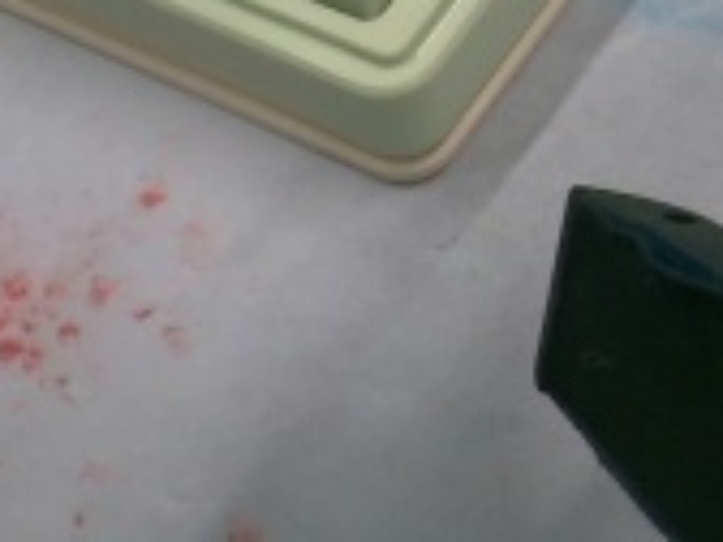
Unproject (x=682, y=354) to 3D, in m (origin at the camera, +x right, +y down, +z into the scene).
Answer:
(0.027, 0.008, 0.090)

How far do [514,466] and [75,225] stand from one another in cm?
7.9

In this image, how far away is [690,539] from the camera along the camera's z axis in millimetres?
89

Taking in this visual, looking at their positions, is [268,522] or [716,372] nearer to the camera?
[716,372]

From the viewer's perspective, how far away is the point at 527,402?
0.124m

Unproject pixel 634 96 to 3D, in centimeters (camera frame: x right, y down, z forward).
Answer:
(3.6, -2.4, 14.1)

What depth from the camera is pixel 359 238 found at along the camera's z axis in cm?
13.9

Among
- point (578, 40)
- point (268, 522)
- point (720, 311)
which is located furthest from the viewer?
point (578, 40)

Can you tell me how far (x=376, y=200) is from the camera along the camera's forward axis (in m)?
0.142

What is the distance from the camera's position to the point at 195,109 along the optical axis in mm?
157

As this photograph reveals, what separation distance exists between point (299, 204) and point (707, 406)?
72mm

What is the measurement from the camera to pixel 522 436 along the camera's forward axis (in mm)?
122

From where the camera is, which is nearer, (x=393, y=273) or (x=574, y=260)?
(x=574, y=260)

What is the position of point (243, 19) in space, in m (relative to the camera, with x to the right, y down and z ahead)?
(-0.017, -0.036, 0.134)

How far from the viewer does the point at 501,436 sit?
0.123m

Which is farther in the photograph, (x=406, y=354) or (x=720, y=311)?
(x=406, y=354)

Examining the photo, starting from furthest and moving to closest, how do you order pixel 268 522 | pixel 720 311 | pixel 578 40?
pixel 578 40, pixel 268 522, pixel 720 311

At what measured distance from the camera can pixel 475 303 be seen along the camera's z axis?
132 millimetres

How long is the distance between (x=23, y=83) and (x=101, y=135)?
24mm

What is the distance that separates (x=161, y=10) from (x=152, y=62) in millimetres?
18

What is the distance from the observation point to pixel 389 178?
0.141m
